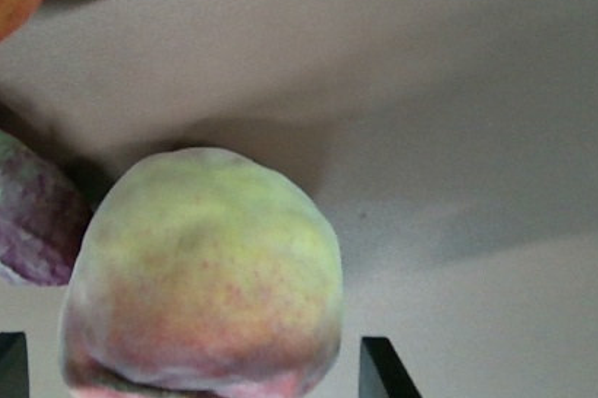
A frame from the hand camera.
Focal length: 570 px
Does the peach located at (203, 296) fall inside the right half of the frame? no
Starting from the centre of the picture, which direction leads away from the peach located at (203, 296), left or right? right
